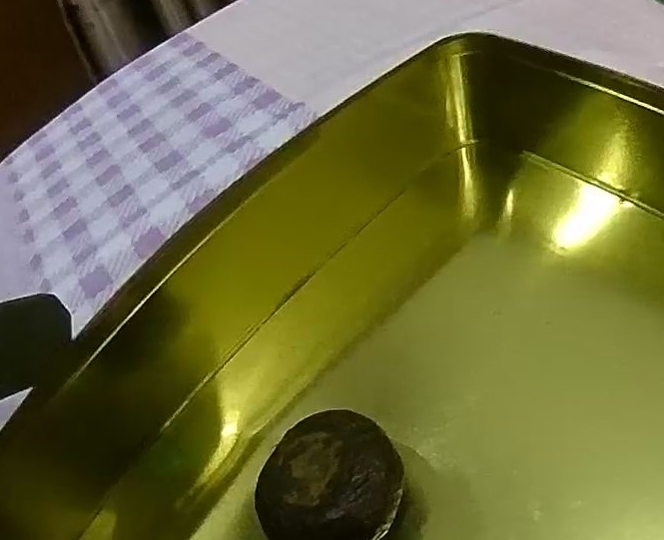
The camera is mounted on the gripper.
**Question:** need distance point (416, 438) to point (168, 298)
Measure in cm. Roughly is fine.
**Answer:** 8

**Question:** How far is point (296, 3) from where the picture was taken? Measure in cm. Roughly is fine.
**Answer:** 36

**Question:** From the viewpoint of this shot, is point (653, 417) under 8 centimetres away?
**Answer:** no

